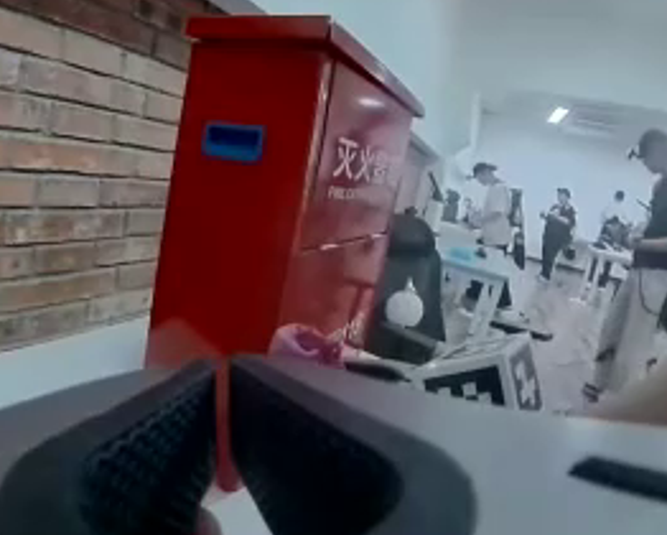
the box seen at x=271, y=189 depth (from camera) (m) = 0.37
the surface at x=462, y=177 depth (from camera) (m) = 4.75
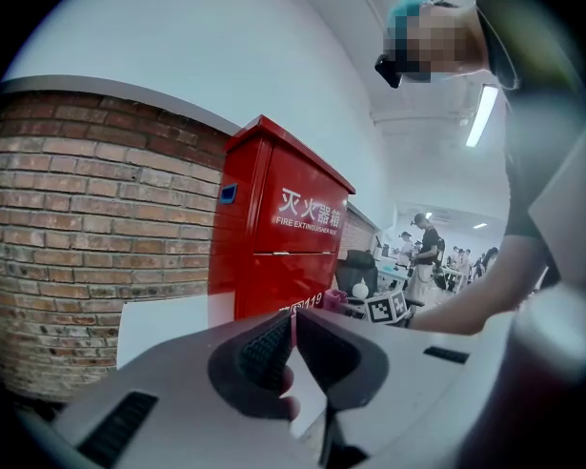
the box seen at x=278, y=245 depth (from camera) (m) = 0.27
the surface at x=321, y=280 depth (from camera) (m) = 0.40
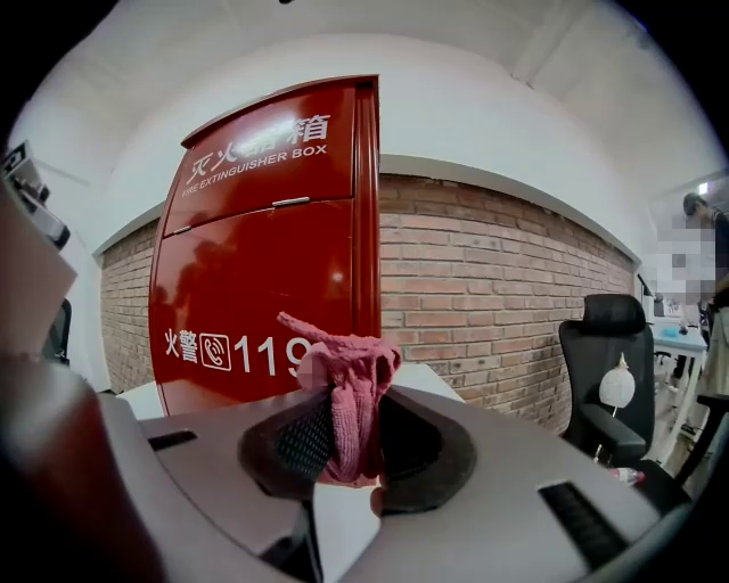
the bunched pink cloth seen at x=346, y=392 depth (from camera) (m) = 0.09
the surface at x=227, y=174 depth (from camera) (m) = 0.15
